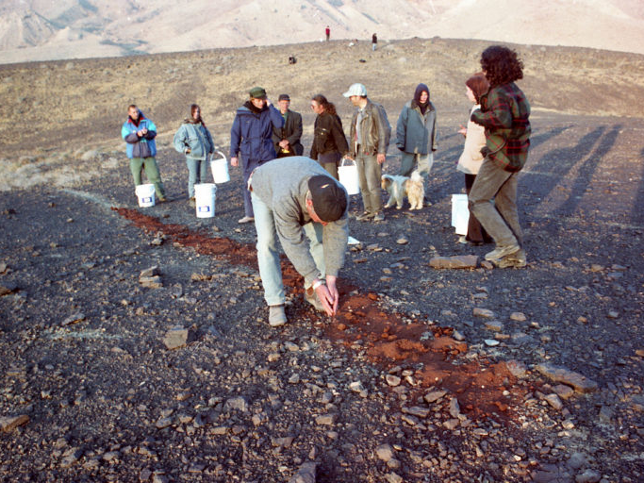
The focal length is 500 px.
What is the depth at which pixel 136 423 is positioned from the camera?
314cm

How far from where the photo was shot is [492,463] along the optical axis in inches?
103

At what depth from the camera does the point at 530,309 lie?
4.25 metres

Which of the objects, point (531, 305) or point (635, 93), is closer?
point (531, 305)

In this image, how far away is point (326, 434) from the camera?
2940 mm

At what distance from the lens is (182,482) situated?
2.66m

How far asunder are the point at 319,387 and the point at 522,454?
132cm

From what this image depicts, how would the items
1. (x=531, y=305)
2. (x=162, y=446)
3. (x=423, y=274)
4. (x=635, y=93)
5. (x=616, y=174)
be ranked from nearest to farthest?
(x=162, y=446)
(x=531, y=305)
(x=423, y=274)
(x=616, y=174)
(x=635, y=93)

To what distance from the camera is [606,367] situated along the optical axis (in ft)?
11.0

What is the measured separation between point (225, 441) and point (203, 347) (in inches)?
44.7

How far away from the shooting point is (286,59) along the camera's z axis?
104 feet

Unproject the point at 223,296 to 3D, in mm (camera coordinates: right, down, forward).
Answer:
(-952, 537, 4901)

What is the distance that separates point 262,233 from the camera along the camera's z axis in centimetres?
394

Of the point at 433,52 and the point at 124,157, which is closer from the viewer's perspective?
the point at 124,157

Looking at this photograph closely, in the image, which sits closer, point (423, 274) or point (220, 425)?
point (220, 425)

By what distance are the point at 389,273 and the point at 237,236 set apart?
266cm

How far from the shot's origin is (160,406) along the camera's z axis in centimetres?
328

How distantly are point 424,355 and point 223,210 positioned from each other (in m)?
5.69

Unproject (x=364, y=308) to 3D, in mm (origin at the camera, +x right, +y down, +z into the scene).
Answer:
(376, 587, 4413)

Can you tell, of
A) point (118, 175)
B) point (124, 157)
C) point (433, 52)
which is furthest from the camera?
point (433, 52)

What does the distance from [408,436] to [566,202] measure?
640cm

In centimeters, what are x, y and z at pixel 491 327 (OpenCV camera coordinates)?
(135, 68, 393)

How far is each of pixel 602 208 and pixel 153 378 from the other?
692cm
